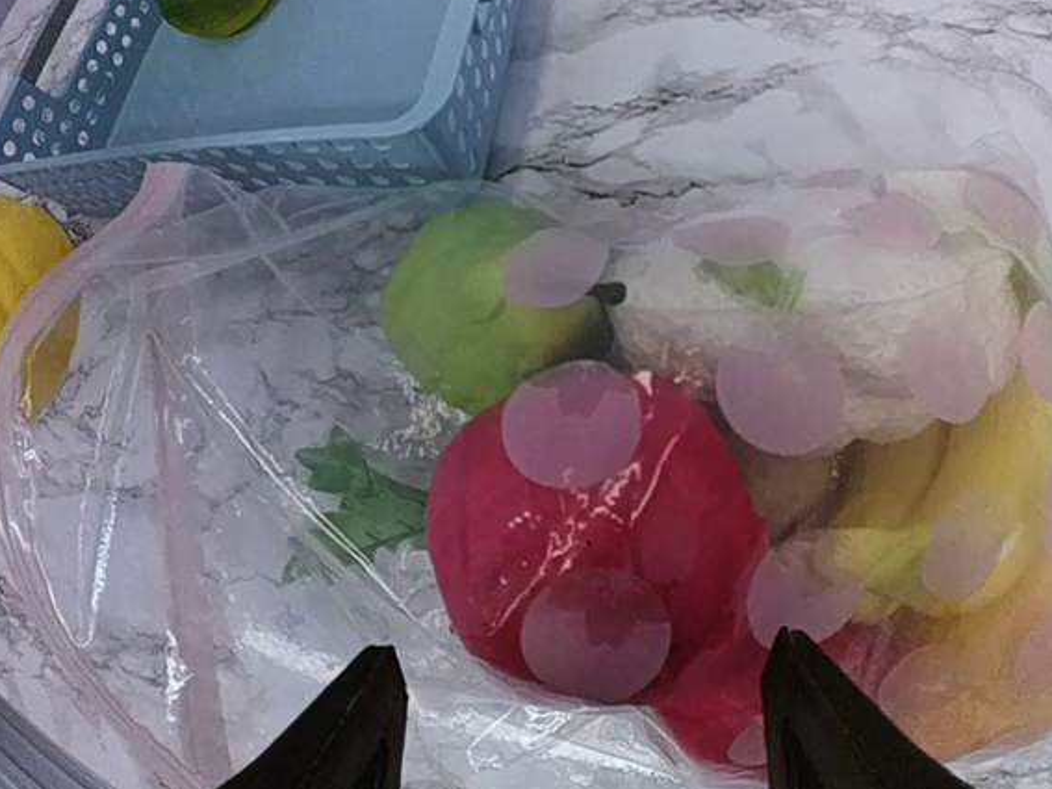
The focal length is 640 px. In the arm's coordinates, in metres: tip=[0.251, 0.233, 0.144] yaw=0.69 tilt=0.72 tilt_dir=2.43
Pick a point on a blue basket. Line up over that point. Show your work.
Blue basket: pixel (368, 78)
Going straight down, the gripper lands at: (596, 648)
Offset right in the picture ≈ -0.122 m
Offset up in the picture ≈ 0.231 m
Picture right, in the arm's axes = (cos(yaw), sin(yaw)) = (cos(0.69), sin(0.69)) = (0.771, 0.637)
Picture up, in the arm's axes = (-sin(yaw), cos(yaw)) = (-0.637, 0.771)
Move = offset right * picture right + offset up * picture up = -0.122 * (0.771, 0.637) + 0.231 * (-0.637, 0.771) = (-0.241, 0.100) m
Target = tip + move = (0.251, 0.233) + (-0.241, 0.100) = (0.010, 0.333) m
Length of the move = sqrt((-0.241)^2 + 0.100^2) = 0.261 m
Lined up already (within 0.02 m)? 0.261 >= 0.02, so no
